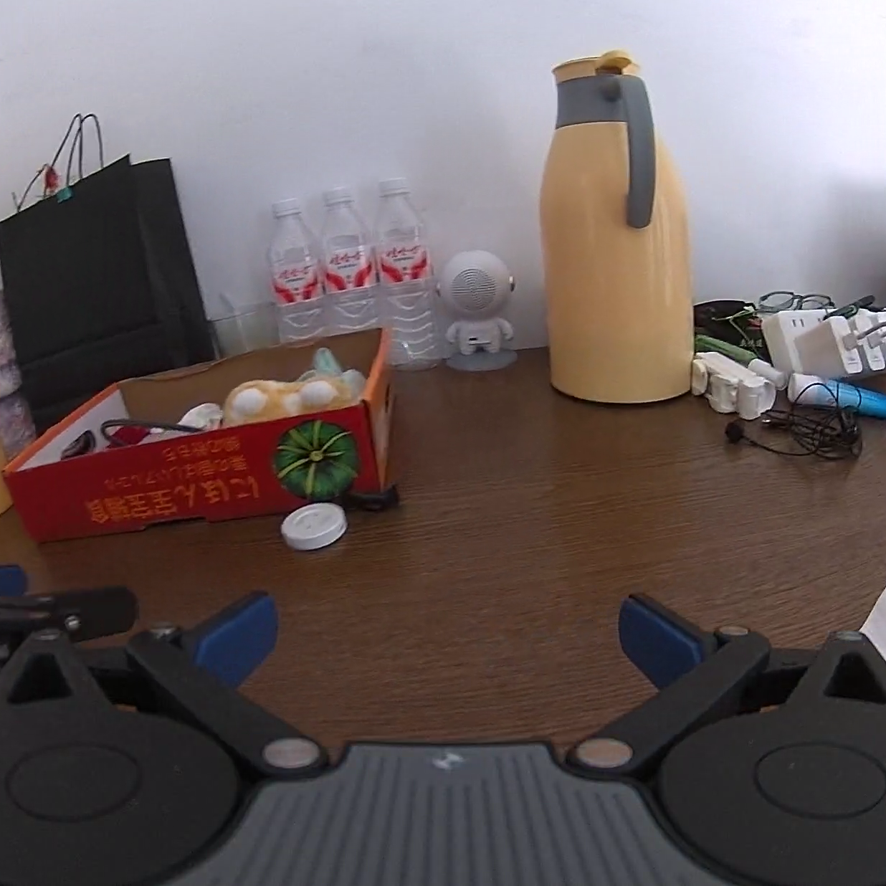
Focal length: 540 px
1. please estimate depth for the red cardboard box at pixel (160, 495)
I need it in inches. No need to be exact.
13 in.
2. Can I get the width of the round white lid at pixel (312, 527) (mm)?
42 mm.
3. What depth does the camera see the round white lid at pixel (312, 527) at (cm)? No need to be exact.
32 cm.
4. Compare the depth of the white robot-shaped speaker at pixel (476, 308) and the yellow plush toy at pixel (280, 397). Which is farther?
The white robot-shaped speaker.
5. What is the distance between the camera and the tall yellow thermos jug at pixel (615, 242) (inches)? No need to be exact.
15 in.
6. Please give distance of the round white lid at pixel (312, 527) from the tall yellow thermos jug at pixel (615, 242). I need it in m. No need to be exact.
0.32 m.
